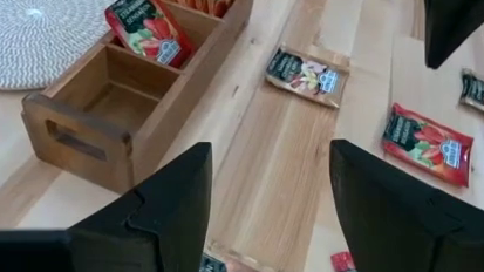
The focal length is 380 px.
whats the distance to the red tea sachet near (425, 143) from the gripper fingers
27.0cm, roughly.

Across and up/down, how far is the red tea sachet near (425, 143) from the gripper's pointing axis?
Go 15.2cm to the right and 9.8cm down.

